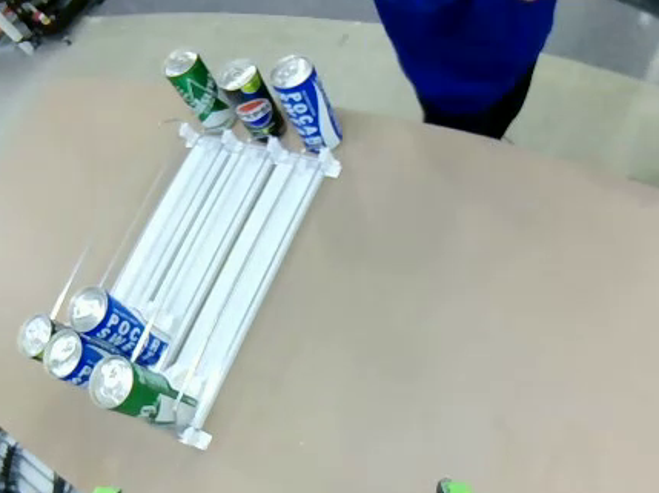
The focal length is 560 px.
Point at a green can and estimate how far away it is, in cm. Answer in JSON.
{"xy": [125, 387], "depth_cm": 50.2}
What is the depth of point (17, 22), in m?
2.532
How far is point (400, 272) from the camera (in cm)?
60.2
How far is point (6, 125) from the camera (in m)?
2.516
